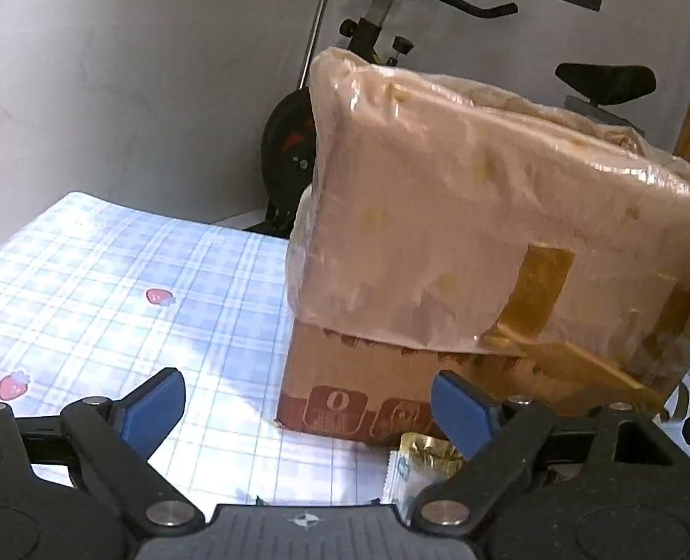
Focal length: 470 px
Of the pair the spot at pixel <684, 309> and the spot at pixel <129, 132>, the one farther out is the spot at pixel <129, 132>.
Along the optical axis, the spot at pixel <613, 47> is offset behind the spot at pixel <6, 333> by 69 centimetres.
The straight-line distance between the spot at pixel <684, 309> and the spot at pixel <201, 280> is 40 centimetres.
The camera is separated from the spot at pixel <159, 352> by 34 centimetres.
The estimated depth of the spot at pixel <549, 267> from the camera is 23 centimetres.
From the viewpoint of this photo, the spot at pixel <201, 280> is 43 centimetres away.
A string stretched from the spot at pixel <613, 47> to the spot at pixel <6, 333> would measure 139 centimetres.
